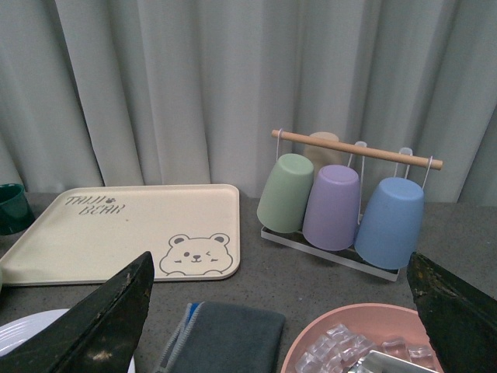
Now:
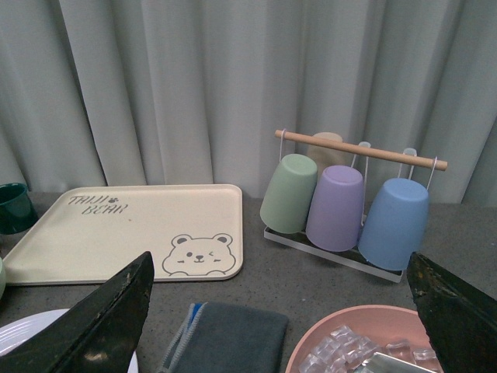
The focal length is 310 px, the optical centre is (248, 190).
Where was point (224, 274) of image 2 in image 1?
[221, 274]
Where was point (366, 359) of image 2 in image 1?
[361, 357]
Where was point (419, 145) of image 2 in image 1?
[415, 145]
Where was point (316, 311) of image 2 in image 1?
[313, 310]
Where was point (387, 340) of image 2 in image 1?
[383, 338]
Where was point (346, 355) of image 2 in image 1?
[342, 353]
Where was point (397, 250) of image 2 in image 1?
[393, 249]
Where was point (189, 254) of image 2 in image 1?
[186, 254]
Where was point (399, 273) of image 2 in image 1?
[395, 271]
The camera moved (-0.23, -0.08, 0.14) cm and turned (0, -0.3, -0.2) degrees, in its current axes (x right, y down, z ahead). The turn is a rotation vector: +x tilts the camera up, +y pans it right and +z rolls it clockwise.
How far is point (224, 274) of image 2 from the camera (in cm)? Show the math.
Match in image 1: (221, 274)
Lens distortion: small
Corrected for the turn = (221, 274) rotated by (0, 0.3, 0.2) degrees = (222, 274)
Disparity in x = 222 - 224 = -2 px, too small to triangulate
Depth ≈ 46.2 cm
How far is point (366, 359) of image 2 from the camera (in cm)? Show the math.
Match in image 1: (361, 357)
Lens distortion: small
Corrected for the turn = (361, 357) rotated by (0, 0.3, 0.2) degrees = (362, 358)
Disparity in x = 362 - 366 = -4 px, too small to triangulate
Depth ≈ 28.5 cm
